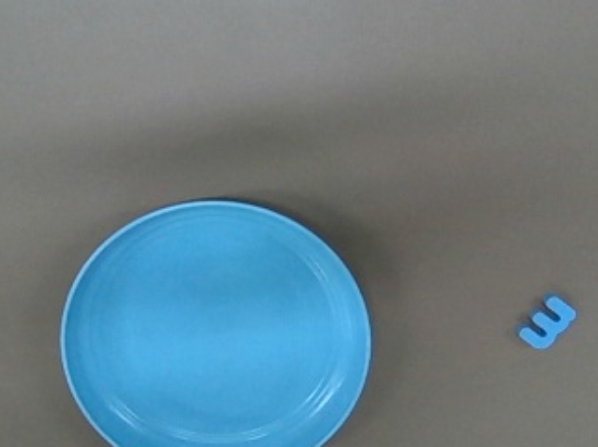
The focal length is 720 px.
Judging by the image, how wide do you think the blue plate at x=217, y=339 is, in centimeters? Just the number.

19.6

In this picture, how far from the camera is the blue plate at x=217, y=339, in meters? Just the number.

0.481

